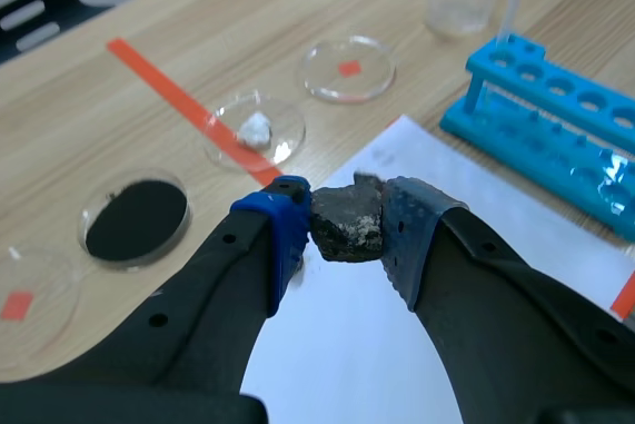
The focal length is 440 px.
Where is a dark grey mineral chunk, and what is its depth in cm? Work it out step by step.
Location: (346, 223)
Opposite edges: (311, 215), (380, 218)
Apparent size = sqrt((380 - 311)**2 + (218 - 215)**2) = 69 px
Physical size ~ 2.3 cm
Distance from the camera = focal length * physical size / apparent size = 440 * 2.3 / 69 = 14.7 cm
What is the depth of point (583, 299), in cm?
8.0
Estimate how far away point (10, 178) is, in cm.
37.8
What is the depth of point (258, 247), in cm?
10.9
